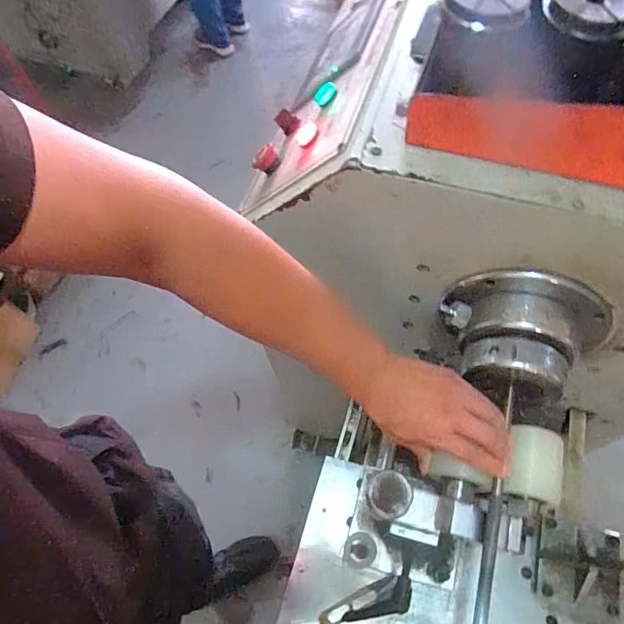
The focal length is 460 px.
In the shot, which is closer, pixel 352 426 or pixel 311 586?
pixel 311 586

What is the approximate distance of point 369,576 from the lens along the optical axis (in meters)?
0.552

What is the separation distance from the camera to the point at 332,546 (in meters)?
0.577

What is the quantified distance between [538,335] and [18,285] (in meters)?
1.630

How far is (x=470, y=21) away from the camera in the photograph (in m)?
0.367

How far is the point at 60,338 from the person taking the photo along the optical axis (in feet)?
5.263

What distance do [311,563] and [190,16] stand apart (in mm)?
2347

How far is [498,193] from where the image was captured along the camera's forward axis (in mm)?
402

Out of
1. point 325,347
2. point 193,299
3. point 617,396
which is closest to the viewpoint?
point 193,299

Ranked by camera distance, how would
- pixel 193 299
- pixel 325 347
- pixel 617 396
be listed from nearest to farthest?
pixel 193 299
pixel 325 347
pixel 617 396

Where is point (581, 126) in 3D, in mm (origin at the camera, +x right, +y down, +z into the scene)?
(226, -155, 371)

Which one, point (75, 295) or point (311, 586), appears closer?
point (311, 586)

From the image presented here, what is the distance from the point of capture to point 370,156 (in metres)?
0.433

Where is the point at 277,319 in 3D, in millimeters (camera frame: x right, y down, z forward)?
(-27, 7, 392)

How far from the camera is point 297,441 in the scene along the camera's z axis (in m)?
1.375

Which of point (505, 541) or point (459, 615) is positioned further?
point (459, 615)

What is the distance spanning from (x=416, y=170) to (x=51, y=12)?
7.381ft

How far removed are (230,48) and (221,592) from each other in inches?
90.48

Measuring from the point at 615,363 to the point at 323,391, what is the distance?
954 millimetres

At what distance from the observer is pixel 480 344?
49.6 cm

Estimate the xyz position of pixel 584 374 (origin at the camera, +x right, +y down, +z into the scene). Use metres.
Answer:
(0.375, 0.086, 0.595)

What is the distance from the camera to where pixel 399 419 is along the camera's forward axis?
1.472 feet

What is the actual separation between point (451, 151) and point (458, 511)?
35.6 cm
